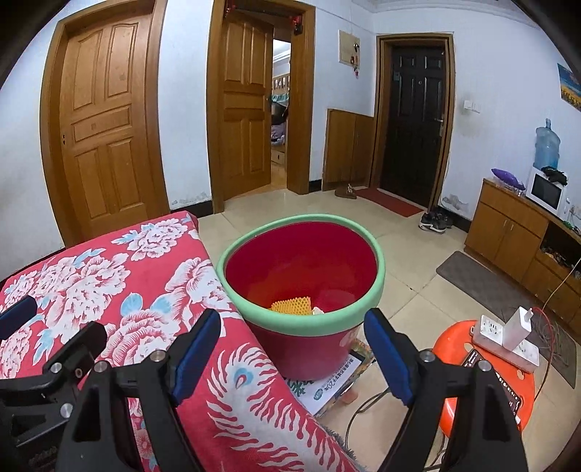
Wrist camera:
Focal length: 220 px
Q1. Using depth, how far is the surface at [335, 277] from the orange stool near [451, 350]? Measure in cm.
A1. approximately 27.1 cm

Q2. Is the tiled floor near [410, 254] at a shallower depth than the surface at [335, 277]? Answer yes or no.
A2. no

Q3. Range to the orange stool near [451, 350]? Measure in cm.
A3. approximately 26.7 cm

